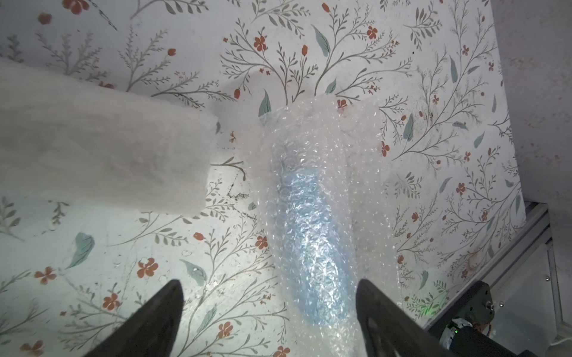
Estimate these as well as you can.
The left/right displacement of the blue vase located at 312,247 relative to the tool tip is 1.4 in to the right.
The axial distance from the jaws to the blue vase located at 312,247 is 2.7 in.
